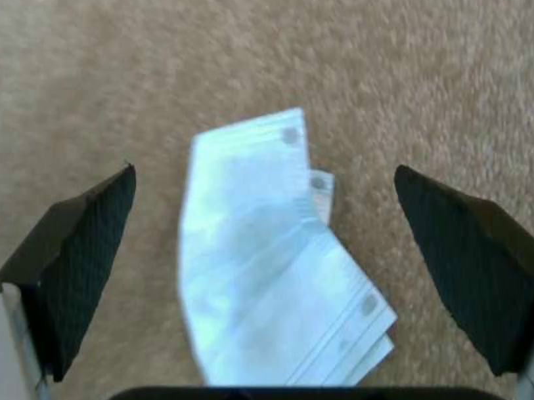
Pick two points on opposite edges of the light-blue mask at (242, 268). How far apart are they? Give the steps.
Actual size ≈ 9.6 cm
Opposite edges: (178, 287), (339, 241)
Apparent size = √((339 - 178)² + (287 - 241)²) = 167 px
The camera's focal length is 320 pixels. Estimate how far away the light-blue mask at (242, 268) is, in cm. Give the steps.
Depth = focal length × actual size / apparent size = 320 × 9.6 / 167 = 18.4 cm
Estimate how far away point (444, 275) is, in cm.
9.6
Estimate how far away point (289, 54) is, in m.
0.238
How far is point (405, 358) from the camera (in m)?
0.165
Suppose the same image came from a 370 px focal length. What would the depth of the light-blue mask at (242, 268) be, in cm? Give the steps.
Depth = focal length × actual size / apparent size = 370 × 9.6 / 167 = 21.3 cm
